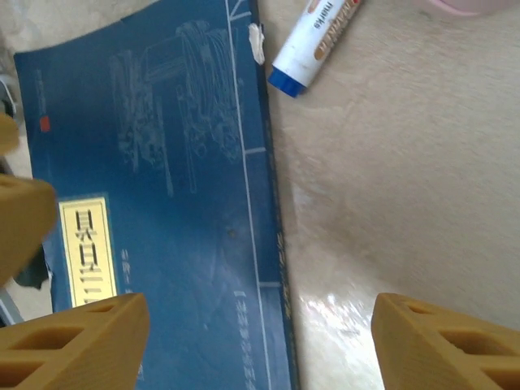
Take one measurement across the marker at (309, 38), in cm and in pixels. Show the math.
Actual size ≈ 1.3 cm
Endpoints: (294, 28), (330, 51)
Size in the image = √((330 − 294)² + (51 − 28)²) = 43 px
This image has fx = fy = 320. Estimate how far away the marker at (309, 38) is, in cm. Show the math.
Depth = focal length × actual size ÷ size in the image = 320 × 1.3 ÷ 43 = 9.7 cm
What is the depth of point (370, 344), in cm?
10.6
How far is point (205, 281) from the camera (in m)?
0.122
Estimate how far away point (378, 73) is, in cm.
9.9
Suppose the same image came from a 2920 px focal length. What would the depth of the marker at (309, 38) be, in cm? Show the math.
Depth = focal length × actual size ÷ size in the image = 2920 × 1.3 ÷ 43 = 88.3 cm
